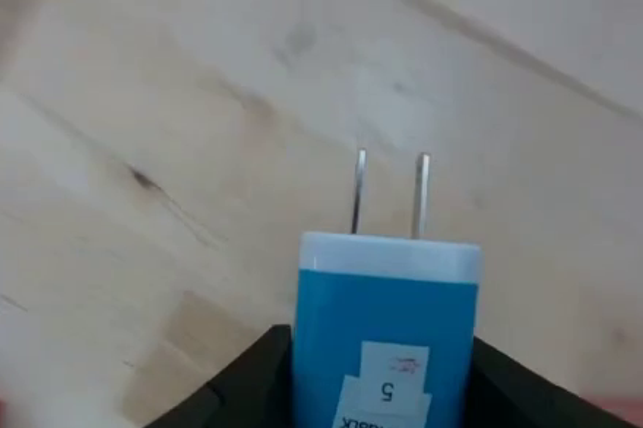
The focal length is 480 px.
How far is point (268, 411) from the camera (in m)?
0.072
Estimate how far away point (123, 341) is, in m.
0.125
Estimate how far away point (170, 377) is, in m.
0.124
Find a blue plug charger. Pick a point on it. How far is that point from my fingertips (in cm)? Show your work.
Where the fingertips would meet: pixel (368, 345), depth: about 10.9 cm
Blue plug charger: pixel (387, 287), depth: about 7.9 cm
Forward = object depth - fingertip depth = 7.9 - 10.9 = -3.0 cm
Right of the fingertips: about 0.0 cm
Down from the fingertips: about -1.5 cm
Distance = sqrt(forward^2 + right^2 + down^2) = sqrt((-3.0)^2 + 0.0^2 + (-1.5)^2) = 3.4 cm
